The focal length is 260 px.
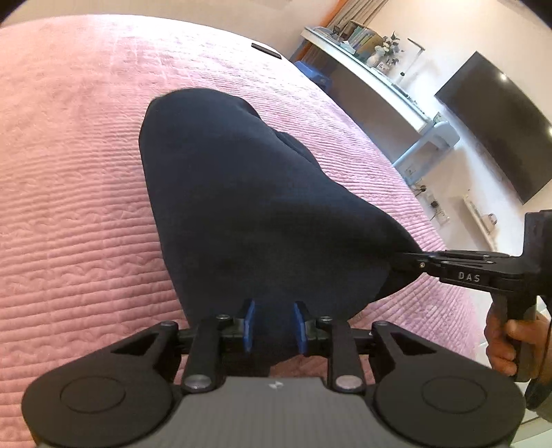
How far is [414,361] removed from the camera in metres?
0.063

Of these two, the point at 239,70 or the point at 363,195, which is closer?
the point at 363,195

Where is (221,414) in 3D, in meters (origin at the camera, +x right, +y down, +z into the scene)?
(-0.012, 0.038, 0.048)

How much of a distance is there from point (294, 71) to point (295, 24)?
112.6 cm

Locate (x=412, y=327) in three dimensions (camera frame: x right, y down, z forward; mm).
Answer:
(229, 140, 372)

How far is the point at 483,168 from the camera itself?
121.7cm

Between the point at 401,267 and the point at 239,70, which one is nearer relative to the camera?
the point at 401,267

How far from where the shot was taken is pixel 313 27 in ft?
5.102

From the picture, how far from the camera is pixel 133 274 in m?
0.215

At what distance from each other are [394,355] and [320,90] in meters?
1.134

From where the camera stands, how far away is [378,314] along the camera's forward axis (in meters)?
0.346

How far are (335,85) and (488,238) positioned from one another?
1774 mm

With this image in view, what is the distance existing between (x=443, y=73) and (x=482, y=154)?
664 mm

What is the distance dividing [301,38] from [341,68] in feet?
1.478

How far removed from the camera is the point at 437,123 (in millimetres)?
1089

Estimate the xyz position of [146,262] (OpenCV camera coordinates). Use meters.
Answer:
(-0.125, 0.018, 0.228)

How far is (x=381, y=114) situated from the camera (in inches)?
67.71

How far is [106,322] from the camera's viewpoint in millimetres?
180

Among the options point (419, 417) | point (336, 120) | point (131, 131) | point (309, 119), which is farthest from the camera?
point (336, 120)

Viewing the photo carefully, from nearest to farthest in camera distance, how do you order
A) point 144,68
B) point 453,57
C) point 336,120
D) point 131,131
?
1. point 131,131
2. point 144,68
3. point 336,120
4. point 453,57

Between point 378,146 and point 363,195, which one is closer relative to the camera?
point 363,195

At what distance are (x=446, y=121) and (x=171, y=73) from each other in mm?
1405

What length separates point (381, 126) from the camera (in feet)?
5.771
